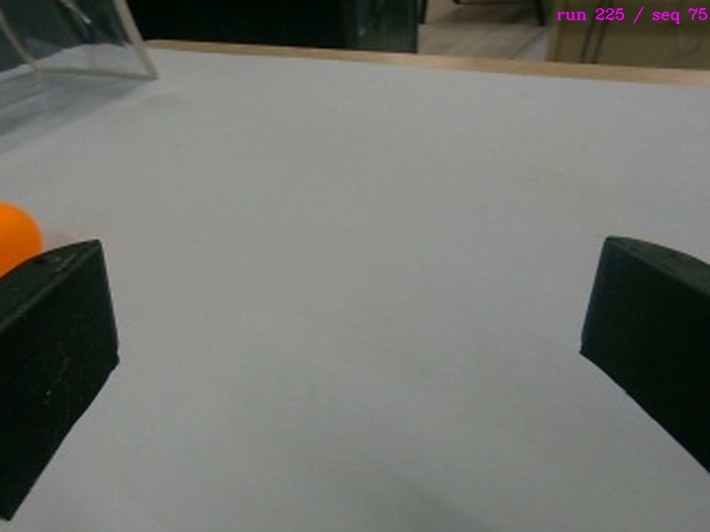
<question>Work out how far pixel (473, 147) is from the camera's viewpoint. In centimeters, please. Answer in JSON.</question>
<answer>{"estimate_cm": 30.6}</answer>
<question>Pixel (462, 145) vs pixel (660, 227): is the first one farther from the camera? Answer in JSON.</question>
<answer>{"estimate": true}</answer>
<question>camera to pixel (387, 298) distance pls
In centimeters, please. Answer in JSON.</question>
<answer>{"estimate_cm": 20.5}</answer>
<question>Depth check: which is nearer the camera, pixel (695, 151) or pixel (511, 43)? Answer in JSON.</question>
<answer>{"estimate": "pixel (695, 151)"}</answer>
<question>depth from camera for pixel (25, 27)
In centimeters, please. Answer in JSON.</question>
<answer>{"estimate_cm": 53.3}</answer>
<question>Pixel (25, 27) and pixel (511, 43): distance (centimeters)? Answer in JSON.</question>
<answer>{"estimate_cm": 220.1}</answer>
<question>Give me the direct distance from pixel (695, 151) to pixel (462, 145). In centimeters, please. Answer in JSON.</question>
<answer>{"estimate_cm": 12.1}</answer>
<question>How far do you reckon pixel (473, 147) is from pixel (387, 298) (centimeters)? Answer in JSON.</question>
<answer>{"estimate_cm": 14.7}</answer>
